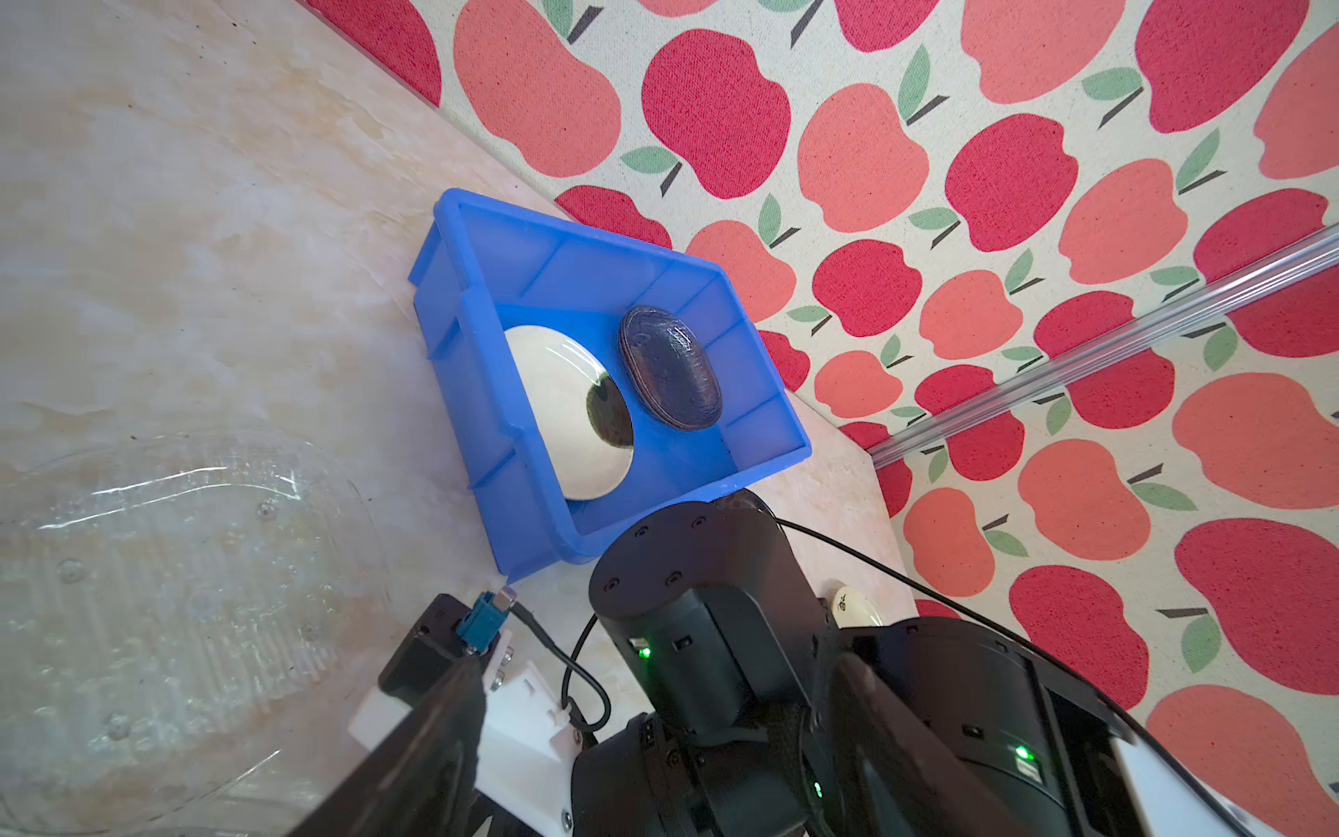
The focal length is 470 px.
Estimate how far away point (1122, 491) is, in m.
0.699
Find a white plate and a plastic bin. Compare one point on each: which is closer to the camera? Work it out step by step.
White plate: pixel (574, 393), depth ≈ 43.1 cm
Plastic bin: pixel (509, 266), depth ≈ 38.9 cm
Comparison: 38.9 < 43.1
Answer: plastic bin
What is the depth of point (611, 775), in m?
0.184
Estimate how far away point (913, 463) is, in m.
0.955
